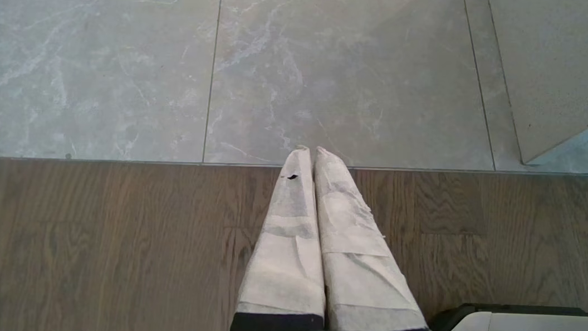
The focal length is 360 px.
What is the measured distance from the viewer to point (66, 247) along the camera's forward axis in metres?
0.664

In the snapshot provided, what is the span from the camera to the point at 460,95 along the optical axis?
32.82 inches

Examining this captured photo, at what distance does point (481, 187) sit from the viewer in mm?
756

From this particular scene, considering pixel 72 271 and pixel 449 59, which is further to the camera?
pixel 449 59

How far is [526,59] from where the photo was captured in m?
0.780

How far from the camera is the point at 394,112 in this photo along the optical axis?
809 mm

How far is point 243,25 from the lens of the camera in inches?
34.50

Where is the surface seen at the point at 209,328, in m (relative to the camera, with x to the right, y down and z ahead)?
(-0.153, 0.292, 0.629)

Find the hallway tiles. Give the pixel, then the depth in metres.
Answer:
[310,67], 0.842 metres

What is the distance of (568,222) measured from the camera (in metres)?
0.738

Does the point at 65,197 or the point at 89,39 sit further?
the point at 89,39

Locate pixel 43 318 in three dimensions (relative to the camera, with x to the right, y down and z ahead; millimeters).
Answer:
(-455, 277, 618)

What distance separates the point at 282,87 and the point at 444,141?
1.211 ft

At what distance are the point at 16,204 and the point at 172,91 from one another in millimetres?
389

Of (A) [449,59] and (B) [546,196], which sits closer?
(B) [546,196]

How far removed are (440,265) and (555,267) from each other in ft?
0.731

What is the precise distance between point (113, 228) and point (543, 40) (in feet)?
3.003

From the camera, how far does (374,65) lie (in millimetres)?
852
